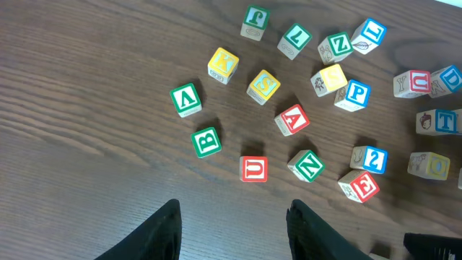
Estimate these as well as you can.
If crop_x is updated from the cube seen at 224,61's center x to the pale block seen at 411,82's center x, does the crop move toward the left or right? right
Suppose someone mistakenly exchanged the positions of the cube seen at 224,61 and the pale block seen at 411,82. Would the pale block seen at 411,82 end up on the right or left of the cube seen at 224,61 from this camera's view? left
